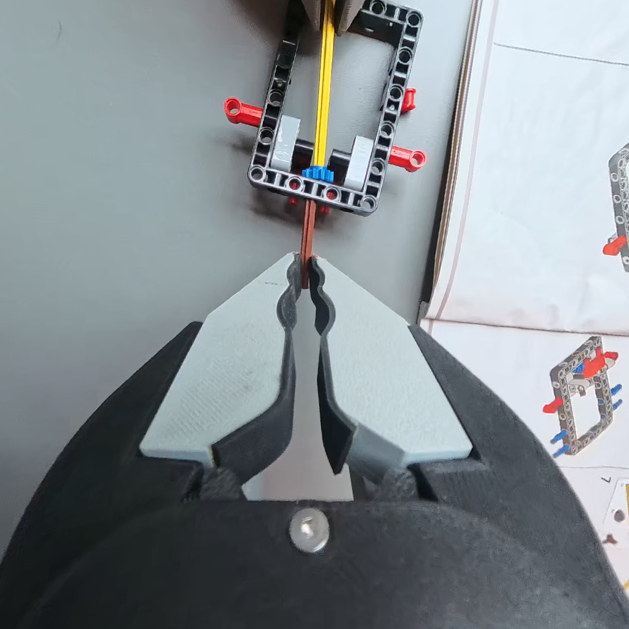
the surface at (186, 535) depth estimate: 51 millimetres
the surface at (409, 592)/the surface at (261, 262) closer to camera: The surface at (409, 592)
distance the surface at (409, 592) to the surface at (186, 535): 31 millimetres
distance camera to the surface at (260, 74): 150 millimetres
